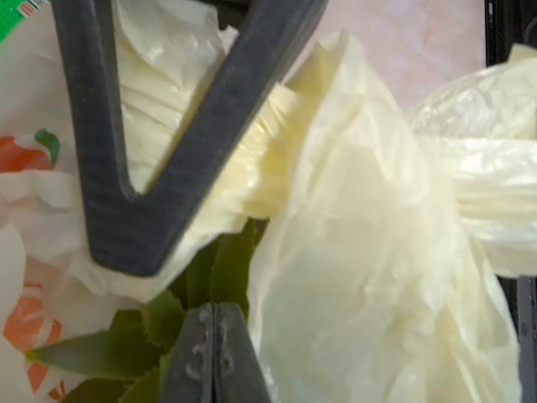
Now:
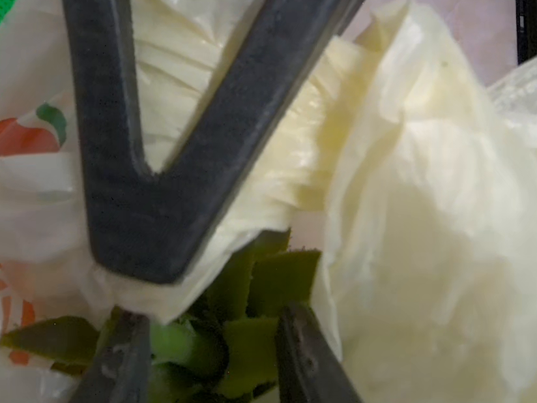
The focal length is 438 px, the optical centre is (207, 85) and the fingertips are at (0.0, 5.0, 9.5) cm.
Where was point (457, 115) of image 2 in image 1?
[372, 142]
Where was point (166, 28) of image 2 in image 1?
[145, 76]
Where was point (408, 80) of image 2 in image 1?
[334, 117]
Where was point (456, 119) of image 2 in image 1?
[371, 145]
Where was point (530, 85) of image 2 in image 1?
[442, 106]
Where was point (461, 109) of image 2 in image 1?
[376, 137]
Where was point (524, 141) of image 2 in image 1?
[423, 159]
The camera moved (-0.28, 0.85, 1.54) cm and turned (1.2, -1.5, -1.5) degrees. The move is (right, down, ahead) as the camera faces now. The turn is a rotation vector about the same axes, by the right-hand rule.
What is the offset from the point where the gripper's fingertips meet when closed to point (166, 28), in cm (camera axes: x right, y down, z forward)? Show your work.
Same point in image 1: (145, 76)
Lens distortion: small
Corrected for the turn = (145, 76) rotated by (-1.2, 1.5, 1.5) degrees = (157, 84)
Parallax in y = 84 - 28 = 56 px
Pixels from centre = 84 - 85 = -1 px
Depth = (focal length × move down - pixels from centre × move ahead) / parallax = (438 × 0.85 - (-1) × 1.54) / 56 = (372.3 - (-1.54)) / 56 = 373.84 / 56 = 6.7 cm
Right of the camera = (x - centre x) × depth / focal length = (166 - 207) × 6.7 / 438 = -0.6 cm
Down from the camera = (y - centre y) × depth / focal length = (28 - 85) × 6.7 / 438 = -0.9 cm
From the fingertips = (right, down, depth) - fingertips = (-0.6, -0.9, 6.7) - (0.0, 5.0, 9.5) = (-0.6, -5.9, -2.8) cm
Is that point where the fingertips would close? no
